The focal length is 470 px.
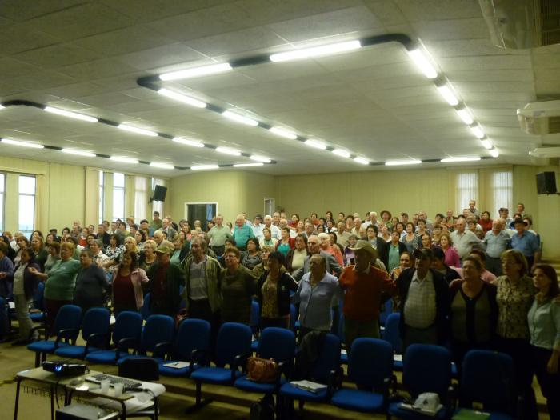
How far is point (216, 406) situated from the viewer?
452 cm

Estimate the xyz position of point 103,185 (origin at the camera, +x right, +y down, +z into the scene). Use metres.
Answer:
(-5.65, -0.79, 15.16)

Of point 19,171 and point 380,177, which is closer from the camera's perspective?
point 19,171

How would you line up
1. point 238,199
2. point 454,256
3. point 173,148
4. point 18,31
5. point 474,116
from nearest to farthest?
point 18,31 → point 454,256 → point 474,116 → point 173,148 → point 238,199

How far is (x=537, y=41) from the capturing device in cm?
339

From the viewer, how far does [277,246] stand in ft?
23.7

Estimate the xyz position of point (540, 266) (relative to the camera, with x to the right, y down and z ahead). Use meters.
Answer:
(1.92, 0.42, 3.49)

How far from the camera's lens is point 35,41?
4.63m

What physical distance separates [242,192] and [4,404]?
38.9 ft

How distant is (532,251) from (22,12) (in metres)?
7.14

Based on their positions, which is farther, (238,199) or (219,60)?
(238,199)

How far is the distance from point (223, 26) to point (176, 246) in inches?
172

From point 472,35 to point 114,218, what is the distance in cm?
1344

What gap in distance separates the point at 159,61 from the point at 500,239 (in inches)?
219

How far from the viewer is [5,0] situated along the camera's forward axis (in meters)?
3.76

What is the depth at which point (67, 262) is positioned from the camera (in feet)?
20.2

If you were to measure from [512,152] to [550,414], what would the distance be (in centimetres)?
952

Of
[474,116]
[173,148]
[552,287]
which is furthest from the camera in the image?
[173,148]

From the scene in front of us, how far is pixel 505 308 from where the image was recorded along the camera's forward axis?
3680 millimetres

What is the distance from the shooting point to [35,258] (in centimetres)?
761

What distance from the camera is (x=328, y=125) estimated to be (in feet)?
28.8

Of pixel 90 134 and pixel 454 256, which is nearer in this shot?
pixel 454 256

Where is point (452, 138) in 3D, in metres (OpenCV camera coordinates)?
(3.71, -1.53, 10.17)
